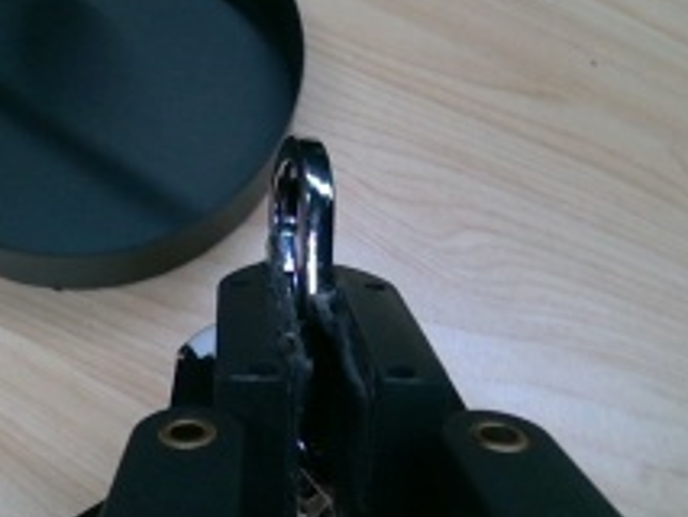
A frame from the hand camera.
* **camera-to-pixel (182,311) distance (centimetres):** 22.9
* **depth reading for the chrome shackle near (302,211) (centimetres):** 9.7
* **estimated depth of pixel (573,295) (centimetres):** 25.7
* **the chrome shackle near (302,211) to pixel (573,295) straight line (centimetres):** 18.2
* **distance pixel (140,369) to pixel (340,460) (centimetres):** 15.1
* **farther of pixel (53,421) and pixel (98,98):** pixel (98,98)
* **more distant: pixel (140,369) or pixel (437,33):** pixel (437,33)
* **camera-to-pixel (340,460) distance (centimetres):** 8.5
